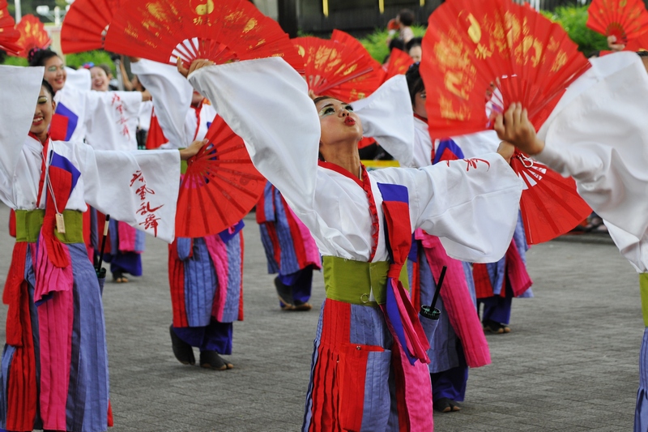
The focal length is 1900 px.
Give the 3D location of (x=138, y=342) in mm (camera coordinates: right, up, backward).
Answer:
(-1276, -871, -13067)

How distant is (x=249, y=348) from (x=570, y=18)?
11.7 metres

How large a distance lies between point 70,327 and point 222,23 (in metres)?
2.11

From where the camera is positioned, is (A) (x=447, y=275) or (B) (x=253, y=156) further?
(A) (x=447, y=275)

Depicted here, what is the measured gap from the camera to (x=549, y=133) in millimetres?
4912

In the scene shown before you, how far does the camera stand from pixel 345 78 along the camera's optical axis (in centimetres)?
927

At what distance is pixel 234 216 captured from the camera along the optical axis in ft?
26.6

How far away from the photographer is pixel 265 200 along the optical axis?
1616cm

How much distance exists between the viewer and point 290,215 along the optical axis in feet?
51.9

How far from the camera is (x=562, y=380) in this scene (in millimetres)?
10337

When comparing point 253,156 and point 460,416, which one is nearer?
point 253,156

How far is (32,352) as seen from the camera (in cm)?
786

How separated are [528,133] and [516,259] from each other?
854 centimetres

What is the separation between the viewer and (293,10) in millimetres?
29479

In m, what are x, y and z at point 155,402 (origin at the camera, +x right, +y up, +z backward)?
(-0.89, -0.98, -10.00)

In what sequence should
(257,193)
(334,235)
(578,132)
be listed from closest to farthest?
(578,132) < (334,235) < (257,193)

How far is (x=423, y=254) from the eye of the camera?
932cm

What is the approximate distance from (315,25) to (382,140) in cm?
3245

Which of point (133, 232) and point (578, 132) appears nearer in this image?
point (578, 132)

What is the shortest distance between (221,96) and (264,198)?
10.5m

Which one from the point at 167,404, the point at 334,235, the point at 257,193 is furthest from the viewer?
the point at 167,404

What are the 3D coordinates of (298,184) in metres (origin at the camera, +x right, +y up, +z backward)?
(-0.08, 0.10, -5.72)

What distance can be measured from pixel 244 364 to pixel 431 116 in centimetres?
672
